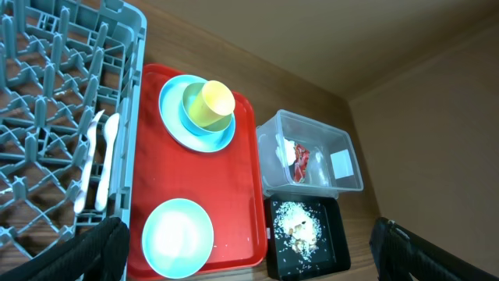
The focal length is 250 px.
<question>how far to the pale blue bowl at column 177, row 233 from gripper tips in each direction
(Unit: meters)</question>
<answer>0.12 to the left, 0.26 down and 0.24 forward</answer>
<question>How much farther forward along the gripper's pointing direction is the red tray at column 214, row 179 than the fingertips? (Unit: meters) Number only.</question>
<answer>0.37</answer>
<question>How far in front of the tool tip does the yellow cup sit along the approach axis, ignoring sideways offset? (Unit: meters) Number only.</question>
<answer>0.39</answer>
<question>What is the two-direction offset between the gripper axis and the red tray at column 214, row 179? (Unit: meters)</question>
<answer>0.07 to the left and 0.23 down</answer>
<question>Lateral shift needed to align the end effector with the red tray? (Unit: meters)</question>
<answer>0.07 to the left</answer>
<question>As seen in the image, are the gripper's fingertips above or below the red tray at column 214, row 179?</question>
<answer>below</answer>
